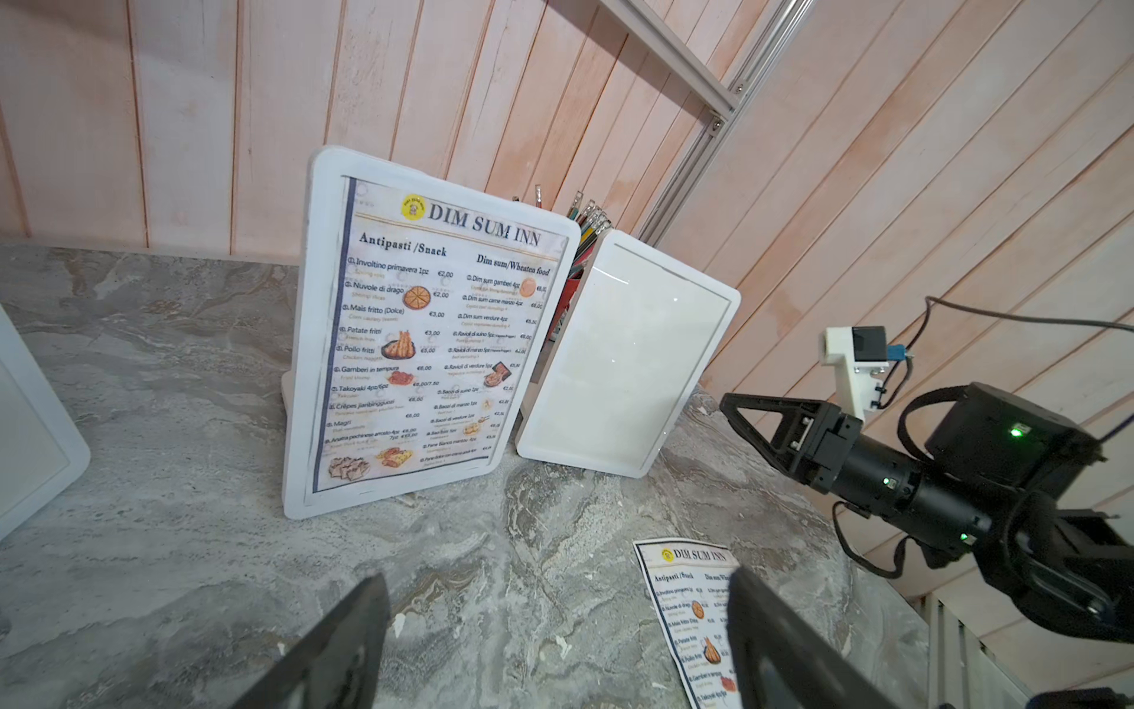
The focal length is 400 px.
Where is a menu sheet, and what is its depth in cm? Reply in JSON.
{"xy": [446, 274], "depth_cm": 23.8}
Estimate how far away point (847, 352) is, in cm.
33.4
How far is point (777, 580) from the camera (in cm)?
45.0
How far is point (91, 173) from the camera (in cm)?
31.8
